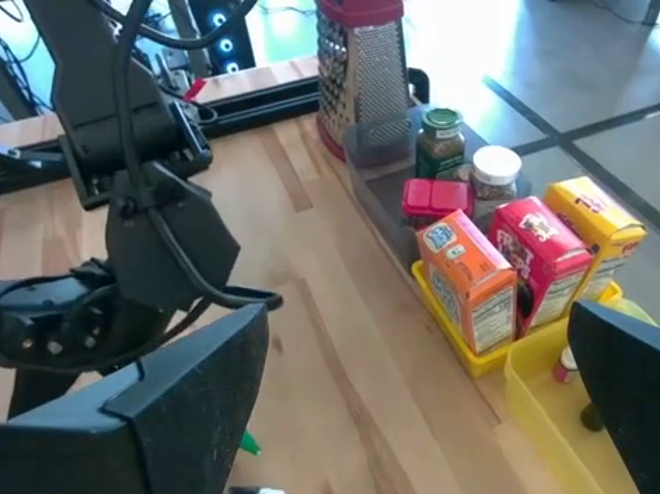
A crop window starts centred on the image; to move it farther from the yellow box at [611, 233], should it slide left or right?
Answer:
Left
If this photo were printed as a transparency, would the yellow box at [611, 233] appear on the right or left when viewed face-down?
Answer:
Left
